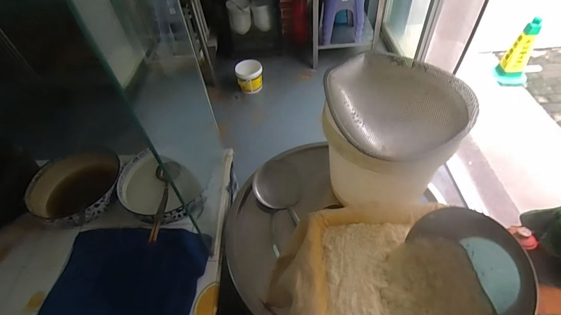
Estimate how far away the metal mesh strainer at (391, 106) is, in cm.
62.5
